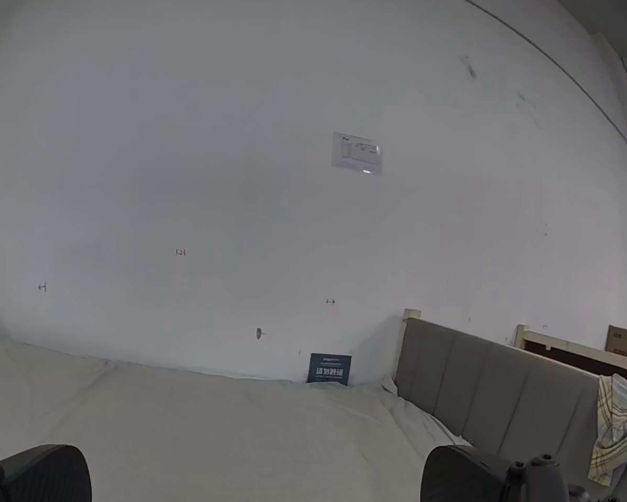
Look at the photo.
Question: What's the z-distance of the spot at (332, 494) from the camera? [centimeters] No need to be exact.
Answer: Approximately 43 centimeters

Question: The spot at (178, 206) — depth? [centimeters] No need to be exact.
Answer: Approximately 108 centimeters

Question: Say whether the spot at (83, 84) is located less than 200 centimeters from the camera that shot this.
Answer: Yep

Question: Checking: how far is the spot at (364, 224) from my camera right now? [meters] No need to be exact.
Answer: Approximately 1.25 meters

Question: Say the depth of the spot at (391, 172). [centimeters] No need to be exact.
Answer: Approximately 130 centimeters

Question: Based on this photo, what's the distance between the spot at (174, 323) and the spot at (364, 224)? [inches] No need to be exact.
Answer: Approximately 34 inches

